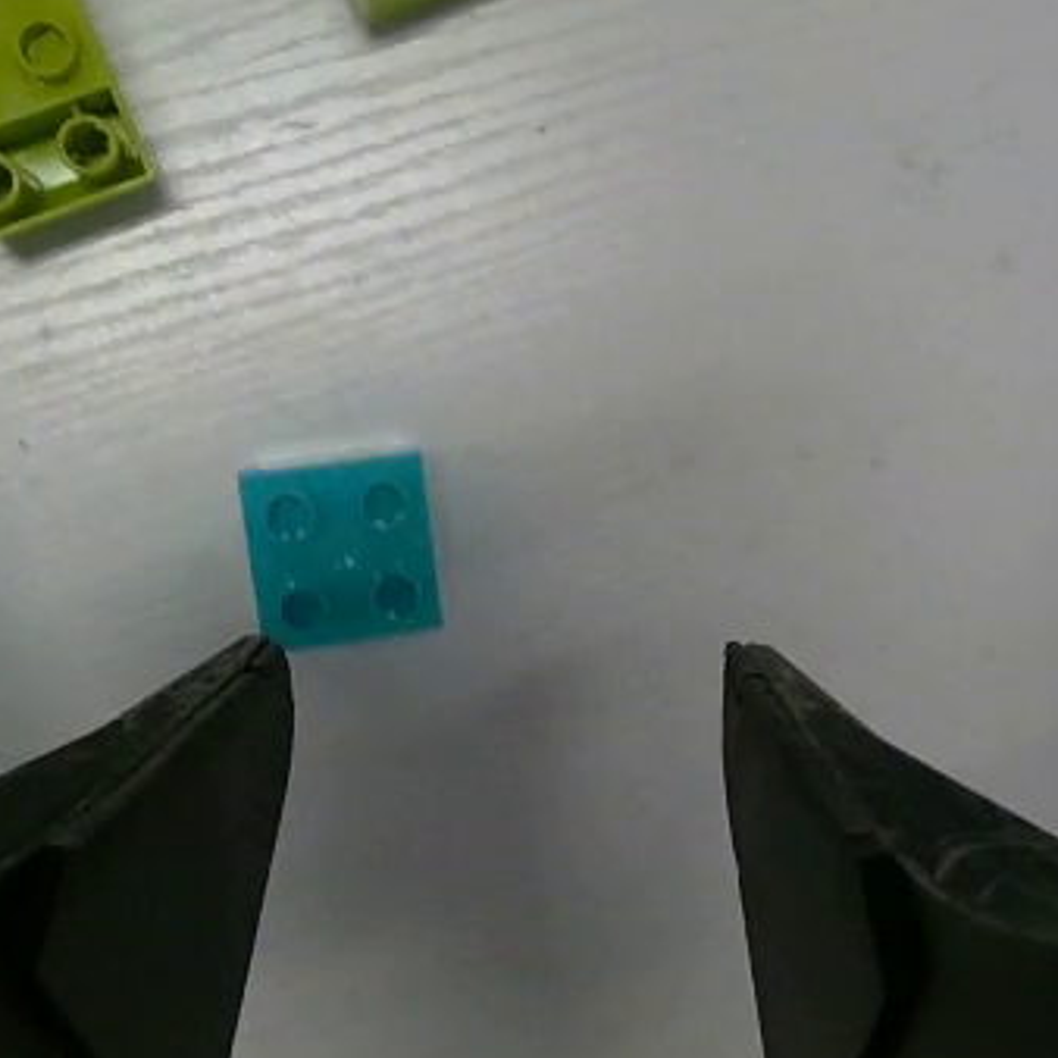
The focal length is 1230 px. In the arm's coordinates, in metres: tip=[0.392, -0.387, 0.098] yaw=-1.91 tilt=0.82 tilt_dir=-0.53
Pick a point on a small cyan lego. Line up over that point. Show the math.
Small cyan lego: pixel (342, 546)
Spot straight below the gripper: (442, 596)
Error right in the image ≈ -0.017 m
Error up in the image ≈ 0.009 m
Image right, in the arm's axes = (cos(yaw), sin(yaw)) = (cos(-1.91), sin(-1.91)) = (-0.333, -0.943)
Image up, in the arm's axes = (-sin(yaw), cos(yaw)) = (0.943, -0.333)
Move = error right · image right + error up · image up = -0.017 · (-0.333, -0.943) + 0.009 · (0.943, -0.333) = (0.014, 0.013) m
Goal = tip + move = (0.392, -0.387) + (0.014, 0.013) = (0.406, -0.374) m
Distance to move = √(0.014² + 0.013²) = 0.019 m
Already lined up (within 0.02 m)? 0.019 < 0.02, so yes
